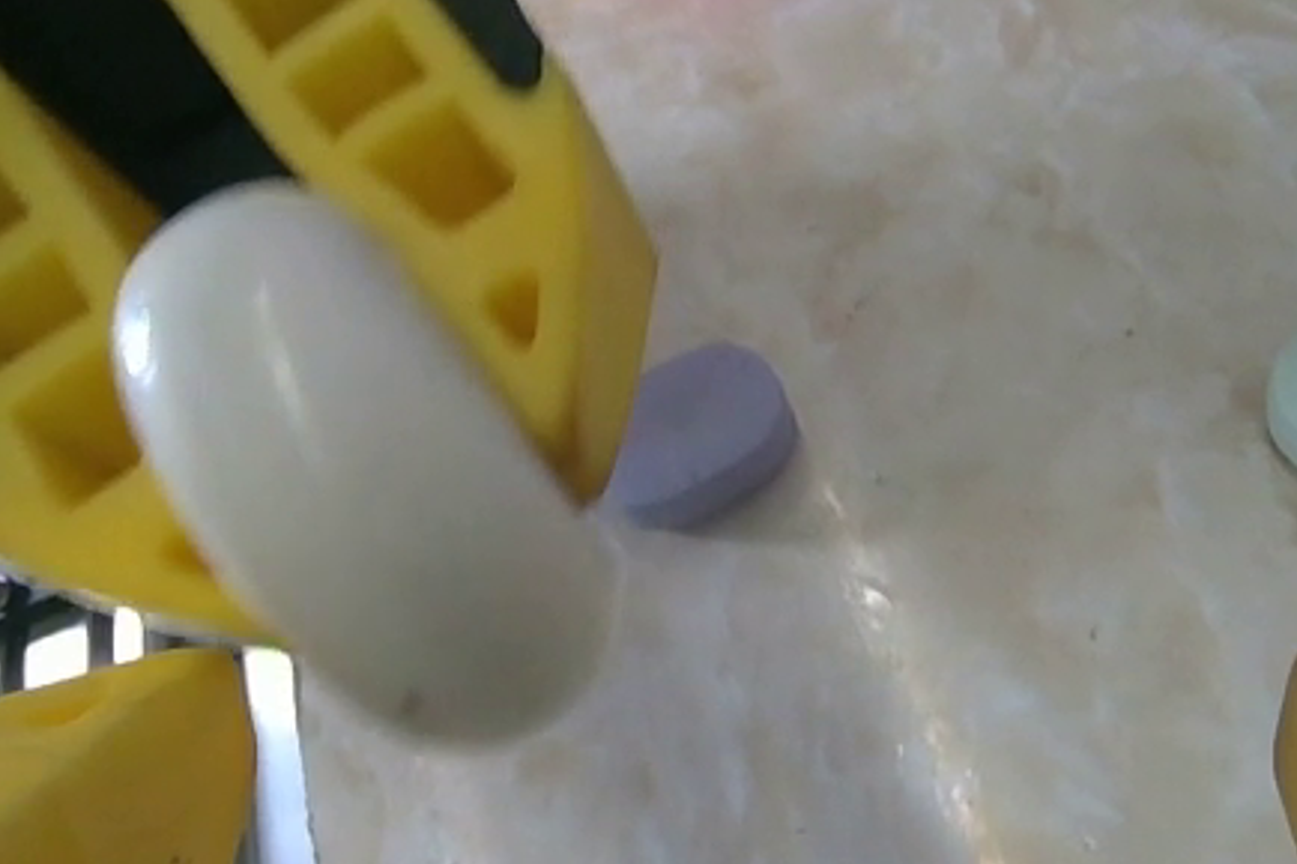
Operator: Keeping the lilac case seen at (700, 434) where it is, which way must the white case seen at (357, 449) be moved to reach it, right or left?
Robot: right
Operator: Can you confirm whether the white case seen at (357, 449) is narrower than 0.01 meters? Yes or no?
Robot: no
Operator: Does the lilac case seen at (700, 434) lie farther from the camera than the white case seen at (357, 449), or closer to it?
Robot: farther
